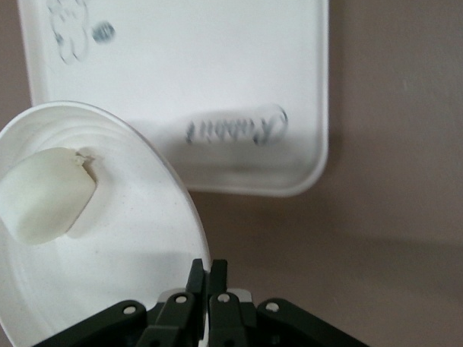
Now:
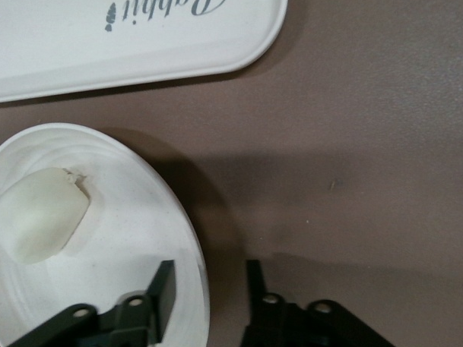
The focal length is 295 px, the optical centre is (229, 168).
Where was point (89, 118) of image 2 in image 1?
hidden
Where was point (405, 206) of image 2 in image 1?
[412, 305]
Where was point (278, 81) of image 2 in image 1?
[319, 202]
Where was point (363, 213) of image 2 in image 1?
[379, 305]
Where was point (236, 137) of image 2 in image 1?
[285, 235]
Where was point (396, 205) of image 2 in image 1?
[405, 303]
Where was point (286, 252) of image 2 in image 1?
hidden
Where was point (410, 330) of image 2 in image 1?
out of view
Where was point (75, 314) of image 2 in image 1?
on the gripper
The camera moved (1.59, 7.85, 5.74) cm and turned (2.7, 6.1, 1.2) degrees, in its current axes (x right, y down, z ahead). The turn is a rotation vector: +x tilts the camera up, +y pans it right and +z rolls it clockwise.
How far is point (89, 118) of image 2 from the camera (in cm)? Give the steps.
In image 1: hidden, so can't triangulate
Depth by eye ≈ 20.2 cm
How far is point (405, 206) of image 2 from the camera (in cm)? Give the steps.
In image 1: (412, 305)
Lens distortion: small
Corrected for the turn = (412, 305) rotated by (-2.7, -6.1, -1.2) degrees = (377, 310)
Shift in y = 310 − 206 = 104 px
Pixels from centre = 310 − 168 = 142 px
Depth = (focal length × move down − pixels from centre × move ahead) ÷ shift = (295 × 7.85 − 142 × 5.74) ÷ 104 = (2315.75 − 815.08) ÷ 104 = 1500.67 ÷ 104 = 14.4 cm
